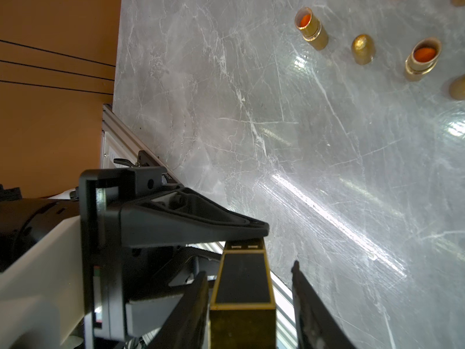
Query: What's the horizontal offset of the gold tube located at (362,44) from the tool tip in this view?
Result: 9.8 centimetres to the right
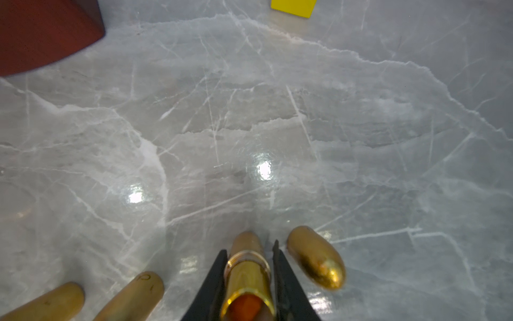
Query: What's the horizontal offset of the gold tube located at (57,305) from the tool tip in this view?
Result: 9.8 centimetres to the left
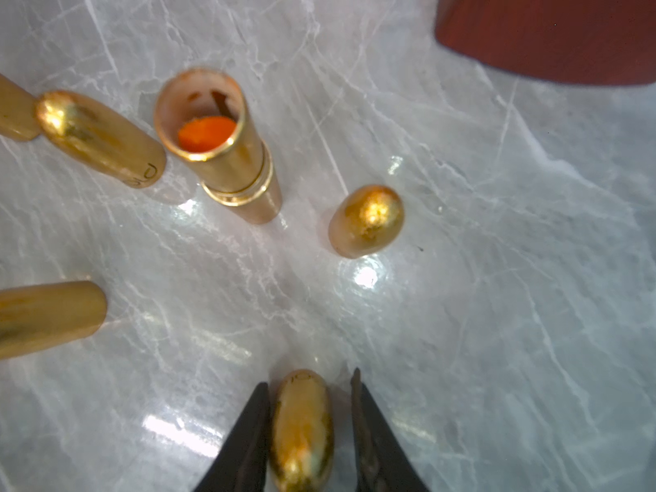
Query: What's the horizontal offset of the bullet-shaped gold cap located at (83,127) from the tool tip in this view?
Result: 6.3 centimetres to the left
